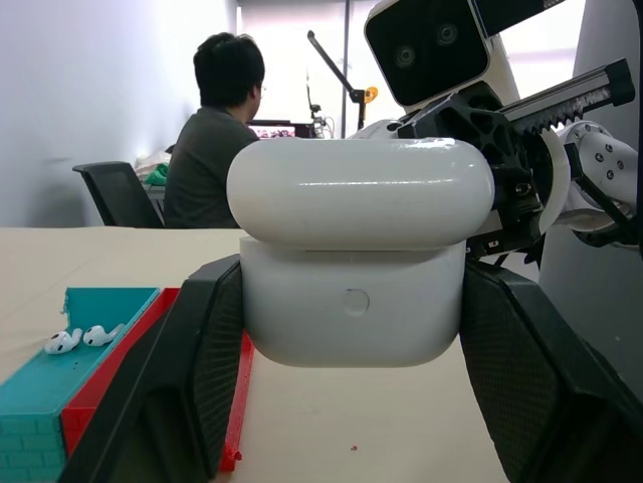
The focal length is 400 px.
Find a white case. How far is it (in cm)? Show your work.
Position in the image: (355, 301)
Opposite edges: (360, 367), (361, 140)
Size in pixels = sqrt((361 - 360)**2 + (367 - 140)**2) = 227 px
Actual size ~ 4.9 cm
Distance from the camera = focal length * actual size / size in pixels = 400 * 4.9 / 227 = 8.6 cm
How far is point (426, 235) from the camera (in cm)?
7.7
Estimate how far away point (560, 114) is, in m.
0.131
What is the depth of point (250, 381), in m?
0.276
